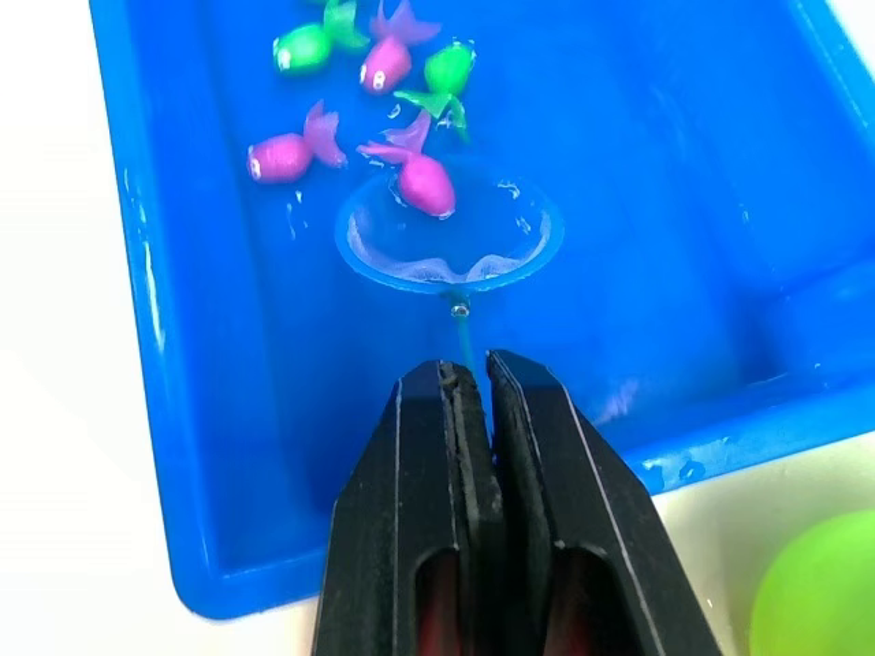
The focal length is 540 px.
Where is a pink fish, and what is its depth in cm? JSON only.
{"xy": [280, 157], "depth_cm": 18.7}
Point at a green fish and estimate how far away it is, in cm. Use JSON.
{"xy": [447, 67], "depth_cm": 20.0}
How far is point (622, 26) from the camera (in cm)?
21.9
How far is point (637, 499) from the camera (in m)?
0.06
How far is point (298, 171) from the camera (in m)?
0.19
